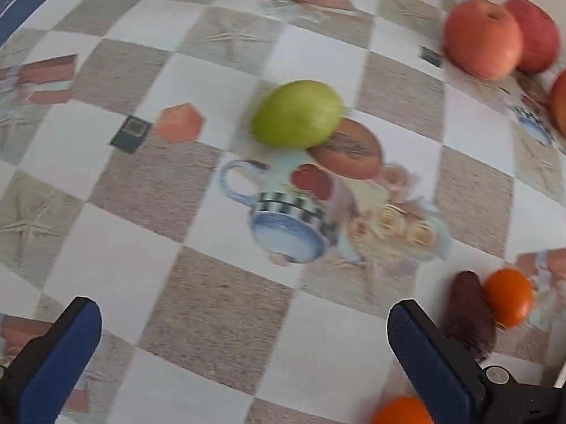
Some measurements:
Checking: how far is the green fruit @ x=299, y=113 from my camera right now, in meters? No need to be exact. 0.18 m
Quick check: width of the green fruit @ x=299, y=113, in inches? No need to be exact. 2 in
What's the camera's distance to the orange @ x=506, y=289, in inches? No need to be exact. 6 in
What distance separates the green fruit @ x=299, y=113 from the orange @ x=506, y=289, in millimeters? 158 mm
